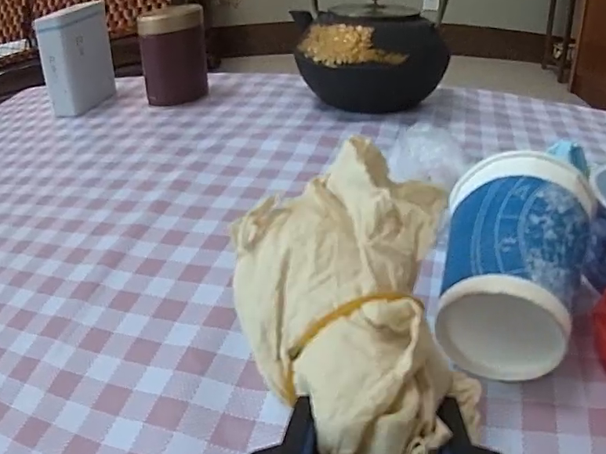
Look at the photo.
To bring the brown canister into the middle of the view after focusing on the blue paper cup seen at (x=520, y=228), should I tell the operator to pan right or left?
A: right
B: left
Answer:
B
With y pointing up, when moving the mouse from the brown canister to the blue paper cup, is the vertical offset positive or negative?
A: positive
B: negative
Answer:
B
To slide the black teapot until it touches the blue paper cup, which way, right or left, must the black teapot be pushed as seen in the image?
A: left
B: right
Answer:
B
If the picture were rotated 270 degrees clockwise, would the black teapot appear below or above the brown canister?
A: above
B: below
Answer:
A
